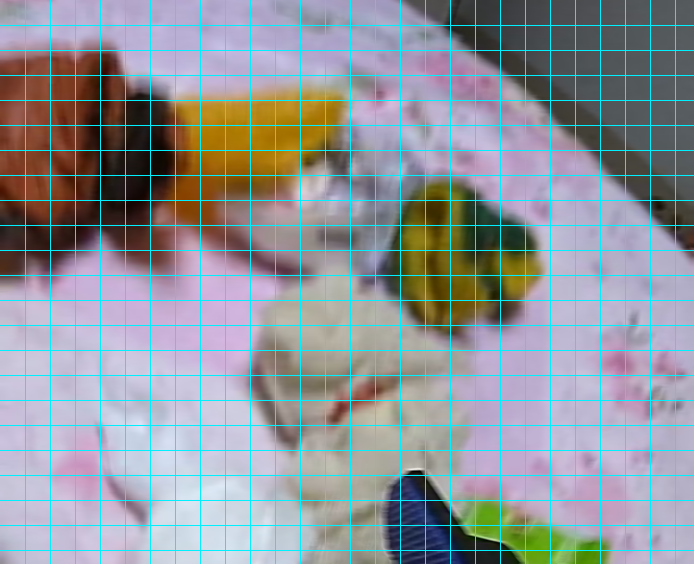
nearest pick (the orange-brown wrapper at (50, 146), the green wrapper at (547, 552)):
the green wrapper
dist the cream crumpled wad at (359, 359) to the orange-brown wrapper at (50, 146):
11.4 centimetres
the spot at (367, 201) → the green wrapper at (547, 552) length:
12.7 centimetres
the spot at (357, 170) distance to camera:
22.7 centimetres
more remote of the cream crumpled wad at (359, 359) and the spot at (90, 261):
the spot at (90, 261)
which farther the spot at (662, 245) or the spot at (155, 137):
the spot at (662, 245)
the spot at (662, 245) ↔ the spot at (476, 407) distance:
19.5 centimetres
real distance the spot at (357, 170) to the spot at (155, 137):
8.5 centimetres
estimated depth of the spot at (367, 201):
21.7 centimetres
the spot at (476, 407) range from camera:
20.3 centimetres
